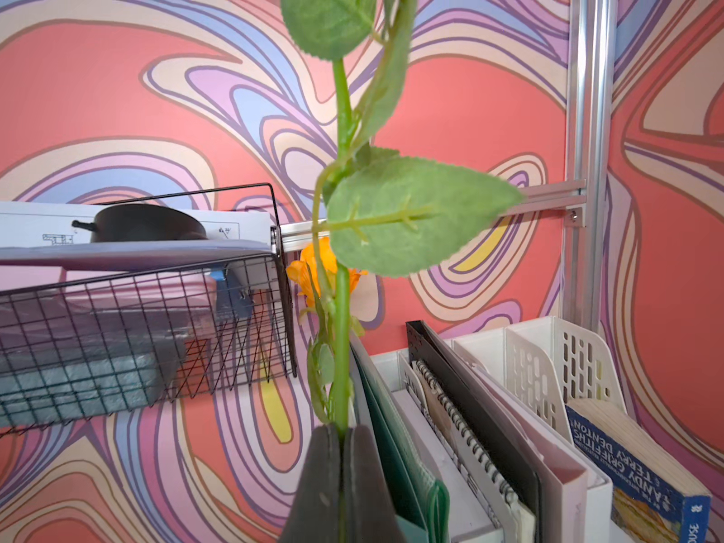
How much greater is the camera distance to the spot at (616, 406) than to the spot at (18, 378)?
214 mm
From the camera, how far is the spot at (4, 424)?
177 mm
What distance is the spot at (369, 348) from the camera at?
442 mm
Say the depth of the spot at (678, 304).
372 mm
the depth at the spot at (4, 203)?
267 mm
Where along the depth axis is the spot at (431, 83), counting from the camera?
393 mm
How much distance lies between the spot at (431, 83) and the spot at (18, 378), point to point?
469 mm
